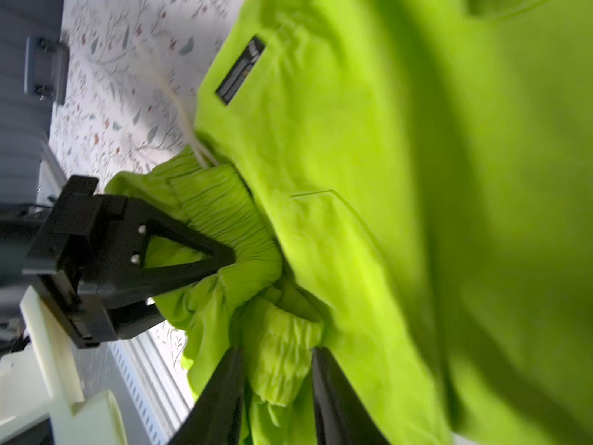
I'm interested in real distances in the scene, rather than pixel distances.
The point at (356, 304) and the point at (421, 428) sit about 5.8 centimetres from each other.
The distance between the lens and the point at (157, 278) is 14.4 centimetres.
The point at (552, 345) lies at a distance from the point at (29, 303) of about 23.9 centimetres.
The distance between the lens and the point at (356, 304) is 14.7 centimetres.
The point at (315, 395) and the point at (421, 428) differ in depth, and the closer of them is the point at (315, 395).
